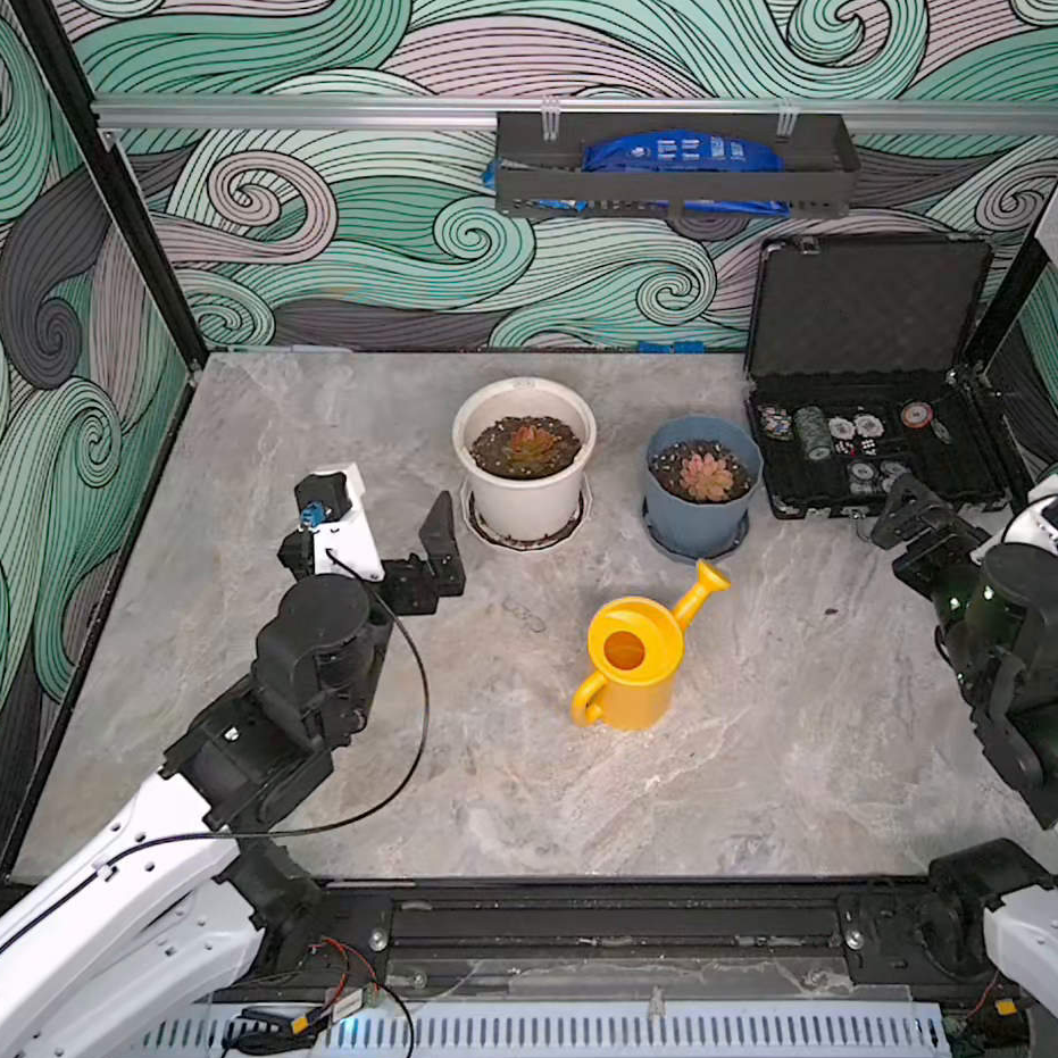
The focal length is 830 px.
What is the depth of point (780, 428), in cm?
110.7
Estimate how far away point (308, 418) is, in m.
1.16
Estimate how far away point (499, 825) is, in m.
0.81
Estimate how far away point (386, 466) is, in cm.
110.2
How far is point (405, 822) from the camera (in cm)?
81.6
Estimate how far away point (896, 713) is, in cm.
88.9
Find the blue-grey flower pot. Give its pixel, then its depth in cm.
(704, 531), 96.8 cm
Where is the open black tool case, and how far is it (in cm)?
(859, 346), 112.3 cm
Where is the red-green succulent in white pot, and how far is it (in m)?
(516, 447), 0.979 m
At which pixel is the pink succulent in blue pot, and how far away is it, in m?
(705, 477), 0.958 m
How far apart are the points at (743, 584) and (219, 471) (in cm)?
69.0
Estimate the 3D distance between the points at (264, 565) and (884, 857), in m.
0.75
